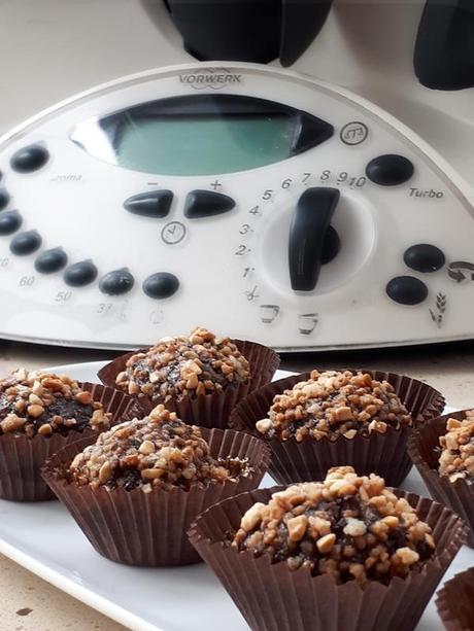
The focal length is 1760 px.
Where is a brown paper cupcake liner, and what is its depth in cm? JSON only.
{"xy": [155, 509], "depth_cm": 52.4}
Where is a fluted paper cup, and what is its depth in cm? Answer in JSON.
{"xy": [320, 592], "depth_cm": 46.4}
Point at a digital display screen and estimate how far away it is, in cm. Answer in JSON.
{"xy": [200, 135], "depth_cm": 67.0}
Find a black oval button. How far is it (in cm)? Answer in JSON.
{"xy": [150, 204], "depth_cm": 67.1}
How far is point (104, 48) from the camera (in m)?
0.678
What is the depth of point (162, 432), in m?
0.544
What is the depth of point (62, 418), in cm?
57.8
